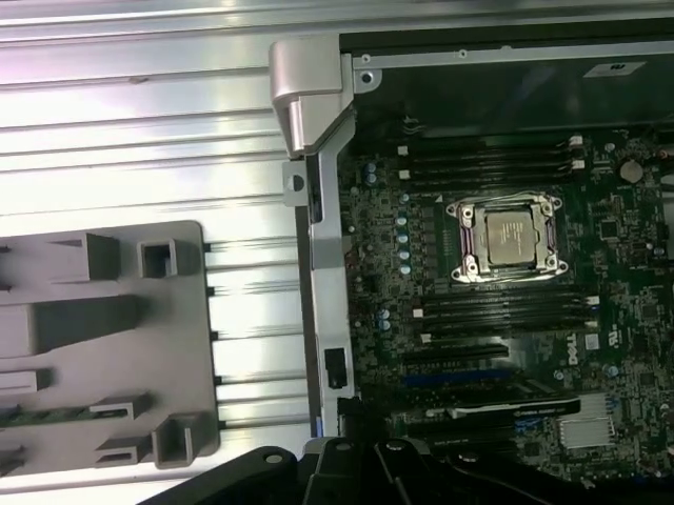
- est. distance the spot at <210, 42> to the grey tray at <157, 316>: 25 cm.
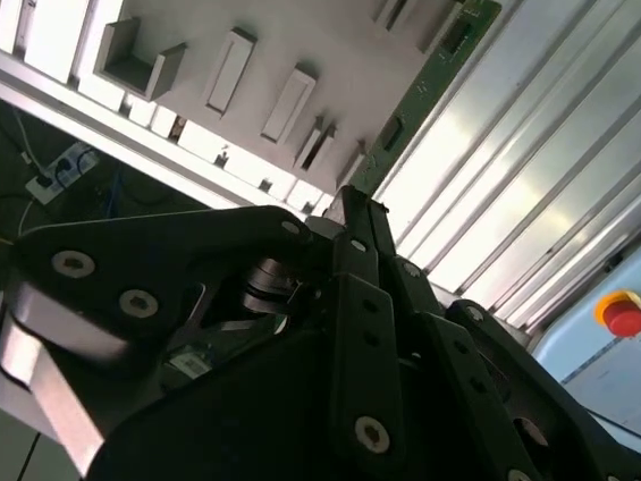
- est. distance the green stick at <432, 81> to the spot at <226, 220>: 10 cm.
